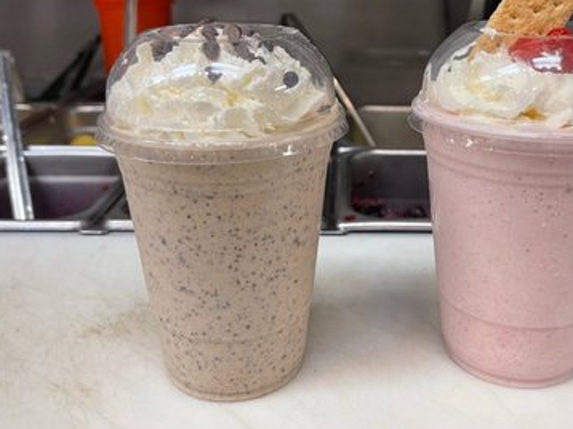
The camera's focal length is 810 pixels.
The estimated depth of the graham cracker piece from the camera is 336 mm.
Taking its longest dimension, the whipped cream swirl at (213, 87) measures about 83 mm.
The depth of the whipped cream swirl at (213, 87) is 307 mm.
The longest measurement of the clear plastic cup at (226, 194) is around 148 mm.
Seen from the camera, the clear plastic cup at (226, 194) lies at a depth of 306 mm.
